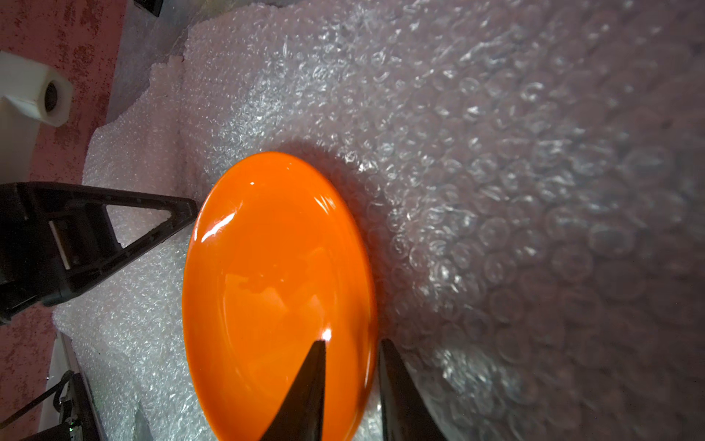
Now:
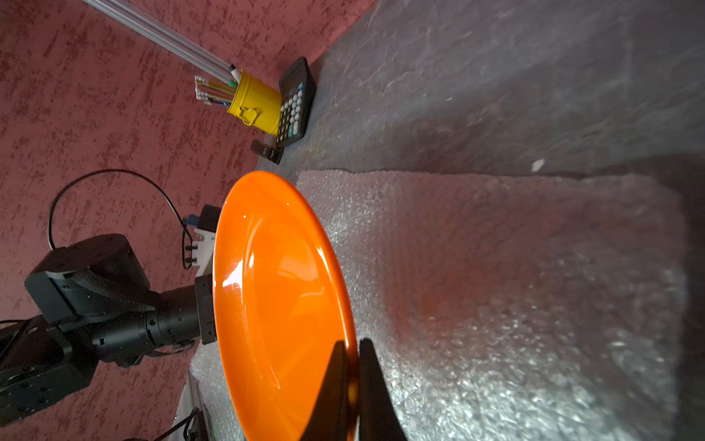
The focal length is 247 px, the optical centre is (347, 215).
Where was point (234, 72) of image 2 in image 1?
out of view
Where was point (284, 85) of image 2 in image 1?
out of view
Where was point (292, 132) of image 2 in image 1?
out of view
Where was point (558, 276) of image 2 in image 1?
out of view
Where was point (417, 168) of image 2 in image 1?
out of view
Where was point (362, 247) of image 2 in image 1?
[309, 138]
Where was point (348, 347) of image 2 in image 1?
on the gripper
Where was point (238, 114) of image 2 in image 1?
out of view
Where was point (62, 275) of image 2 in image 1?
moved
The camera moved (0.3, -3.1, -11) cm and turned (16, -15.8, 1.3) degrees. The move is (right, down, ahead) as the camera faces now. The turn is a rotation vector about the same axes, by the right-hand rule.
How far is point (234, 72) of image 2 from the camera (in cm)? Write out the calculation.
Match in image 1: out of view, so can't triangulate
Estimated depth ≈ 53.4 cm
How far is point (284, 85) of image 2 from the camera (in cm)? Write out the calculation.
Match in image 1: out of view, so can't triangulate
Estimated depth ≈ 53.2 cm
